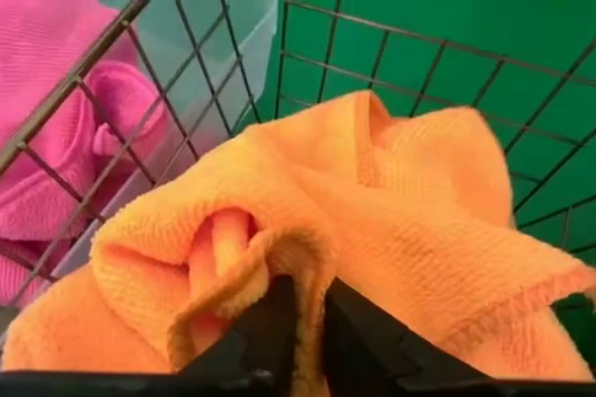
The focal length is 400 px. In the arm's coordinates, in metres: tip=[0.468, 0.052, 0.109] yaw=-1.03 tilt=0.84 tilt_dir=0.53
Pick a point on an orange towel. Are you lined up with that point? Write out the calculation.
Orange towel: at (354, 194)
Going straight down, the gripper lands at: (294, 294)
Gap right in the image ≈ 0.018 m
Gap up in the image ≈ 0.029 m
Image right, in the arm's axes = (cos(yaw), sin(yaw)) = (cos(-1.03), sin(-1.03)) = (0.515, -0.857)
Image up, in the arm's axes = (-sin(yaw), cos(yaw)) = (0.857, 0.515)
Move = gap right · image right + gap up · image up = 0.018 · (0.515, -0.857) + 0.029 · (0.857, 0.515) = (0.034, 0.000) m
New position = tip + move = (0.468, 0.052) + (0.034, 0.000) = (0.502, 0.052) m
Distance to move = √(0.034² + 0.000²) = 0.034 m
Lined up (within 0.02 m)? 0.034 ≥ 0.02, so no
